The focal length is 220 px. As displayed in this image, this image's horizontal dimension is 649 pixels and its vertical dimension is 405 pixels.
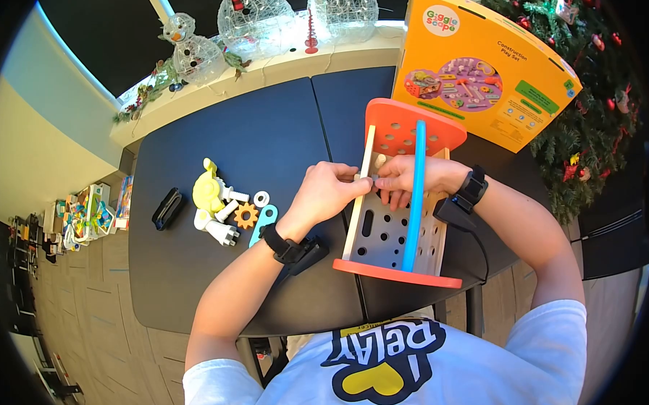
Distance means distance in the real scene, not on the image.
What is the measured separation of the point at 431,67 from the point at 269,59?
1080mm

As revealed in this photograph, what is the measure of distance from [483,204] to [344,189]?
0.206 metres

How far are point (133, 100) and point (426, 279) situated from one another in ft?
6.803

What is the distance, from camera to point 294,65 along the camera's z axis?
113.3 cm

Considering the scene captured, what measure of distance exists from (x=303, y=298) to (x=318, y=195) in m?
0.214

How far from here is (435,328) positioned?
0.258m

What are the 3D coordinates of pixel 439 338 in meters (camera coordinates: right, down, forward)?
(0.160, 0.192, 0.238)

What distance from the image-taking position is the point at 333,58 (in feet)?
3.692

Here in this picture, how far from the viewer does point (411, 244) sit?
257 mm

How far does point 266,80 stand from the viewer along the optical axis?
1.181 m

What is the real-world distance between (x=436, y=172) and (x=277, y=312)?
1.221 feet

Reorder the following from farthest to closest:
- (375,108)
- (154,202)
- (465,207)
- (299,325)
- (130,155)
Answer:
(130,155) → (154,202) → (299,325) → (375,108) → (465,207)

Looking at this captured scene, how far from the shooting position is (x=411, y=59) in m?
0.341

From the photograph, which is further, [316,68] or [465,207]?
[316,68]

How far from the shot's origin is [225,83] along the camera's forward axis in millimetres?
1127

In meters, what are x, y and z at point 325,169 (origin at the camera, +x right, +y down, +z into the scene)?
(0.002, -0.047, 0.315)

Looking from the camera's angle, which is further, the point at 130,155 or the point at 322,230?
the point at 130,155

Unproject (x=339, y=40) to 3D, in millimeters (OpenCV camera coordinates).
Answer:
(97, -957, 1064)

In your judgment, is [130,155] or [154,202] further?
[130,155]

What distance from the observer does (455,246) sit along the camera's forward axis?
39.4 cm

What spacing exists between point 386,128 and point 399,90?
15.8 centimetres

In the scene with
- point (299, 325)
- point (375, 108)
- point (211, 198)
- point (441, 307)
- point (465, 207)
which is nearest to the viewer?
point (465, 207)

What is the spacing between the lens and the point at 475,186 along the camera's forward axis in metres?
0.259
